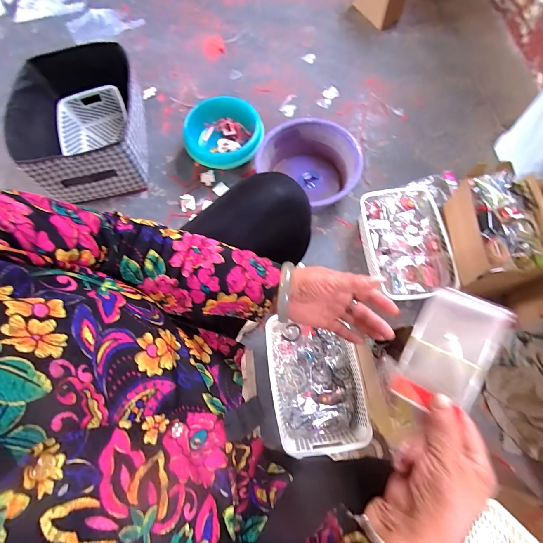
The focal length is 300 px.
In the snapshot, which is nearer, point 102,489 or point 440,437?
point 102,489

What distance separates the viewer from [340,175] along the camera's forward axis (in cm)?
92.3

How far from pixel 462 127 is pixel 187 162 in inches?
35.84

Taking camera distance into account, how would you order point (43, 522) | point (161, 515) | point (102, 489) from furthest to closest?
point (161, 515) → point (102, 489) → point (43, 522)

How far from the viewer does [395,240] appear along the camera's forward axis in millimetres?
772

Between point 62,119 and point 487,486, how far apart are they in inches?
54.61

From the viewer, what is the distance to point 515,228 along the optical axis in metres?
0.653

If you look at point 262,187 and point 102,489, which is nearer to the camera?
point 102,489

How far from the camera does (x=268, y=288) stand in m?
0.353

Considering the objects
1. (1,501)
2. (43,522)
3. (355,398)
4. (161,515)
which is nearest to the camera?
(1,501)

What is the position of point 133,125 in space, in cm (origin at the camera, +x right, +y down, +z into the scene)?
(-40.2, -42.3, 88.5)

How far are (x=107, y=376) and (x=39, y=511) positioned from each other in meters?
0.073

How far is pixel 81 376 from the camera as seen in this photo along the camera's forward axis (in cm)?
18.9

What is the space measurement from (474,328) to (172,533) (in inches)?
11.70

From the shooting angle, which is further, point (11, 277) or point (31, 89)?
point (31, 89)

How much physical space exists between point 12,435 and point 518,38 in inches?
63.65

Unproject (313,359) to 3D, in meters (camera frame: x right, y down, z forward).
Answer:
(0.100, 0.207, 0.720)

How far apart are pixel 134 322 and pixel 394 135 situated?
99.1cm

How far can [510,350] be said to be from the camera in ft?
2.375

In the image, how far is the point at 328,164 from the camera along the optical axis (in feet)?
3.035

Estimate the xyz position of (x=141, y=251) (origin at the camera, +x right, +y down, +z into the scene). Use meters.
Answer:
(-0.143, -0.022, 0.335)

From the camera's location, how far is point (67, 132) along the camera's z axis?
3.502 ft

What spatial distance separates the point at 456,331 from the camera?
300 mm
